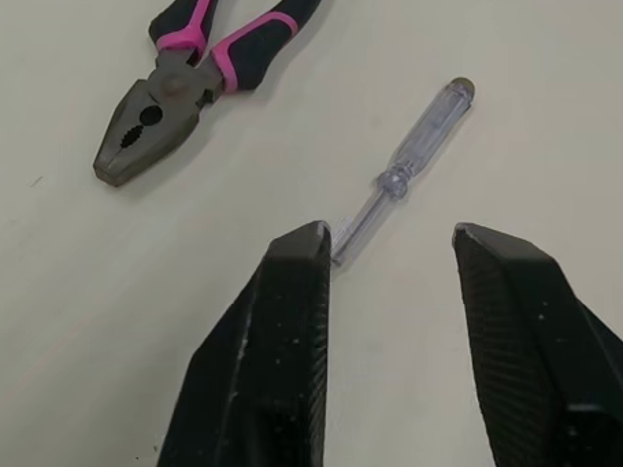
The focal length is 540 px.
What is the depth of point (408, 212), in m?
0.216
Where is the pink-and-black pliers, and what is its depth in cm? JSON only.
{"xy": [155, 118], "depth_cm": 19.4}
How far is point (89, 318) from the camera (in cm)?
17.0
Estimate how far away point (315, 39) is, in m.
0.239
